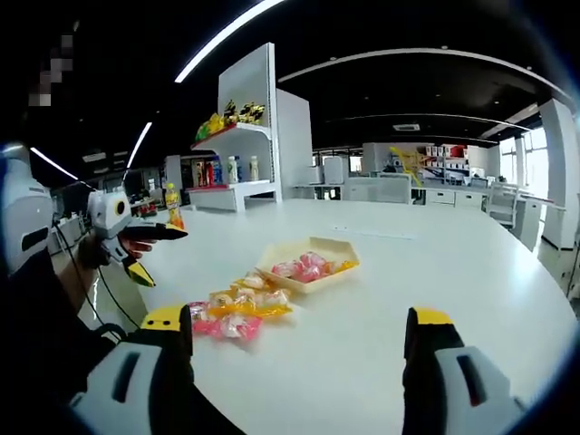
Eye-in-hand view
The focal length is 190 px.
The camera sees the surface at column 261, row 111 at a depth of 1.189 metres.
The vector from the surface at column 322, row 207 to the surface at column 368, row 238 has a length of 0.528 metres.
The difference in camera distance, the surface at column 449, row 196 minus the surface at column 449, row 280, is 1.472 metres.
